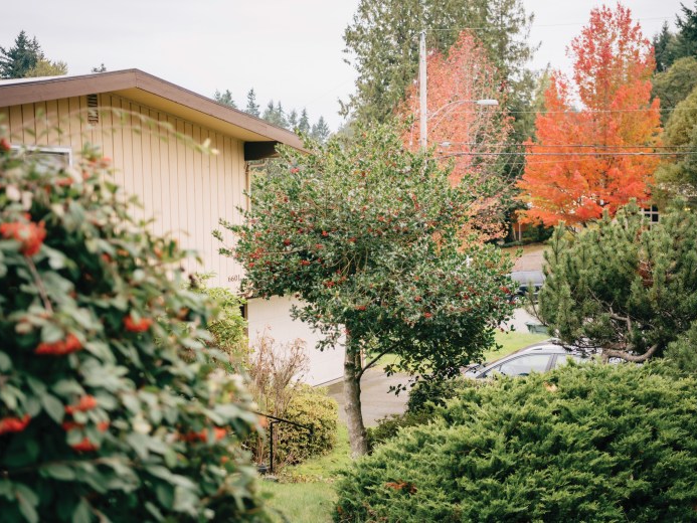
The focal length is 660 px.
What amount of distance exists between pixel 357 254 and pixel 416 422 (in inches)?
110

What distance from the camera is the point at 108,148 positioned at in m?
11.3

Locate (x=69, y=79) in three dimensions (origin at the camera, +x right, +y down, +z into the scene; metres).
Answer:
(-4.24, -2.76, 10.19)

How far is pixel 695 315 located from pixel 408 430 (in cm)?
473

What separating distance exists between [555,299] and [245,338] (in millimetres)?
5239

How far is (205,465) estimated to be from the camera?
2.30 meters

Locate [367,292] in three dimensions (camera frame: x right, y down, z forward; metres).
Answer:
(0.26, 0.42, 9.16)

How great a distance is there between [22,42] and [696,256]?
78763 mm

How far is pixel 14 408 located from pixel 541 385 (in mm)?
6550

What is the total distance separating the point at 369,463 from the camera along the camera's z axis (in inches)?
275

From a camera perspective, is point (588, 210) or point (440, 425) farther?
point (588, 210)

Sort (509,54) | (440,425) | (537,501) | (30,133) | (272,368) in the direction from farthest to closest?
1. (509,54)
2. (272,368)
3. (440,425)
4. (537,501)
5. (30,133)

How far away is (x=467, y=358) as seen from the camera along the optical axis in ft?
34.3

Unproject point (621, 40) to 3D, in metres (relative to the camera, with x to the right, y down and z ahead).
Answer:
(10.09, -8.17, 24.40)

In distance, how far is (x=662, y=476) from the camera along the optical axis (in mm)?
6583

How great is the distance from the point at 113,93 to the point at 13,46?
73.4 m

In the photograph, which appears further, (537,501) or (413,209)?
(413,209)

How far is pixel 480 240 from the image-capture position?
27767mm

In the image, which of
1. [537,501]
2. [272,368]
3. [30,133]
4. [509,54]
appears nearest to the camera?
[30,133]

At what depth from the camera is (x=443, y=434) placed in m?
6.59

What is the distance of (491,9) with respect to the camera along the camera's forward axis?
38983 mm

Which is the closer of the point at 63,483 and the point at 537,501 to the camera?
the point at 63,483

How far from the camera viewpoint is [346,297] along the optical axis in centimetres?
892
